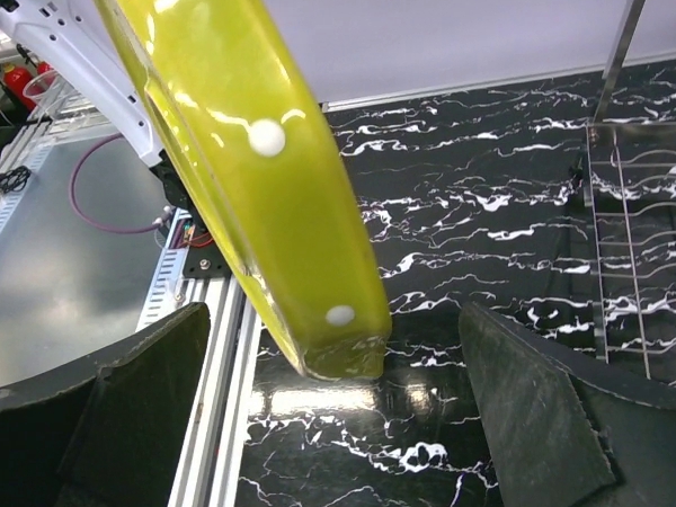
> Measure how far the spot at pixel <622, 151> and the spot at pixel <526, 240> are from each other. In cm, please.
about 19.0 cm
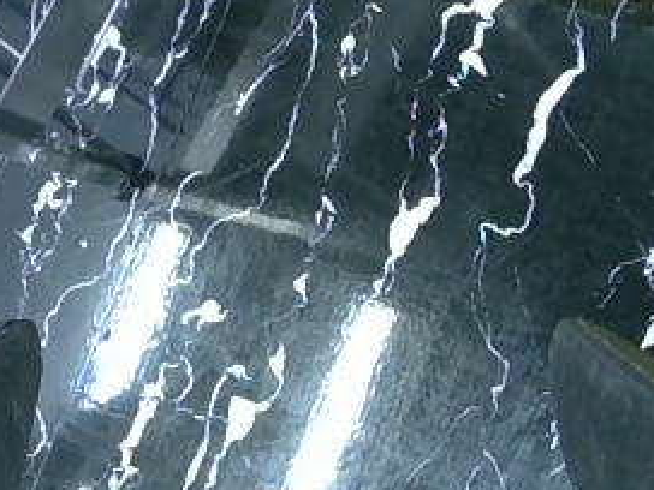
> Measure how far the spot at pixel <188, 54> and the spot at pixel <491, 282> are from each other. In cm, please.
about 18.3 cm
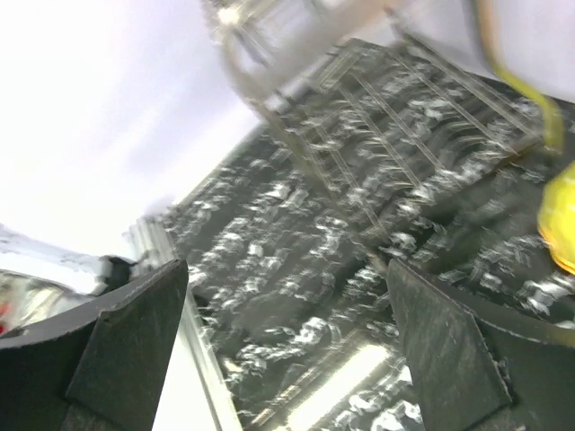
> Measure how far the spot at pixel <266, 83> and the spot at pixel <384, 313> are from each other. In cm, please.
about 36.1 cm
